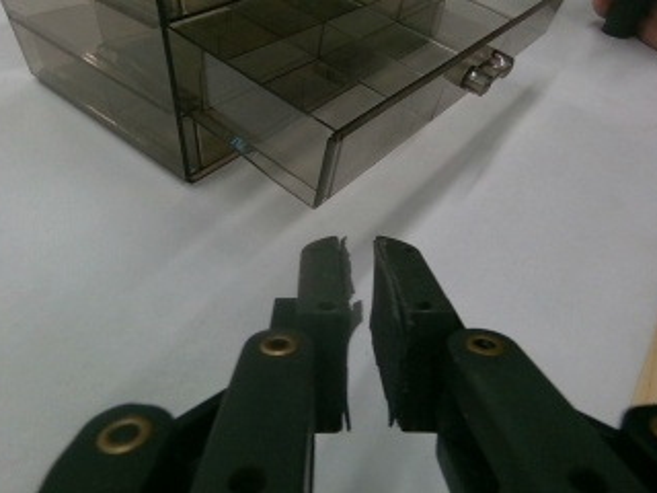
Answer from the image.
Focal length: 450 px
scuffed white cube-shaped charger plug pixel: Not in the image
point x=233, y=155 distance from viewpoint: 21.8 cm
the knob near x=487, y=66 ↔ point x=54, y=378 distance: 21.5 cm
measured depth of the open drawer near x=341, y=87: 26.9 cm
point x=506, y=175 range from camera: 23.4 cm
